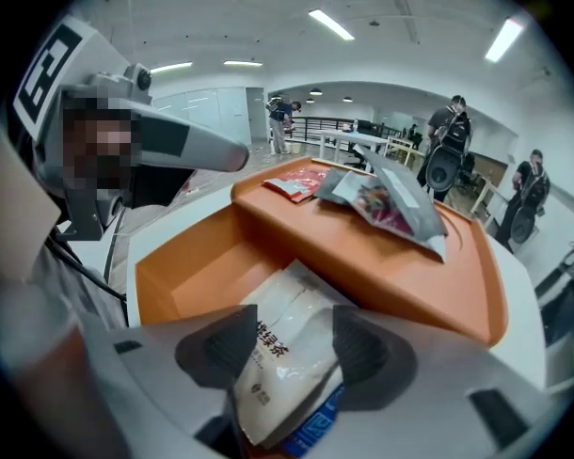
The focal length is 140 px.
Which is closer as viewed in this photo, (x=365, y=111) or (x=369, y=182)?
(x=369, y=182)

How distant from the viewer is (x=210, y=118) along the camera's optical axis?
380.6 cm

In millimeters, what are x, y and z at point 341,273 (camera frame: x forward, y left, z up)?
(81, -33, -27)

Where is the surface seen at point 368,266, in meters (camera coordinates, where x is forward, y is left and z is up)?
(0.068, -0.044, -0.020)

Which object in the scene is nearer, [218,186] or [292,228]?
[292,228]

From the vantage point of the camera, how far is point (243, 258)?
153 mm

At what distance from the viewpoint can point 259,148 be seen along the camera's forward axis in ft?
14.766

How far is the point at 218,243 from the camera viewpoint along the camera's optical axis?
0.483 ft

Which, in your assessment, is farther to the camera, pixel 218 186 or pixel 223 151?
pixel 218 186

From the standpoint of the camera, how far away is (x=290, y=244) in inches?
4.40

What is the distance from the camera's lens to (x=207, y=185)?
92.22 inches

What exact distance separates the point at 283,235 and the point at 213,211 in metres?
0.205

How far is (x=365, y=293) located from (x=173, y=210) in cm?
247.0

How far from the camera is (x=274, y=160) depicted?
323.0 cm

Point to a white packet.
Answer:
(279,364)

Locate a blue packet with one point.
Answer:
(318, 431)

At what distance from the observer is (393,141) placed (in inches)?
131.71

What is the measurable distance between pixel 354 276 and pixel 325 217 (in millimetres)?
46

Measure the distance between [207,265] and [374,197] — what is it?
6.95 inches
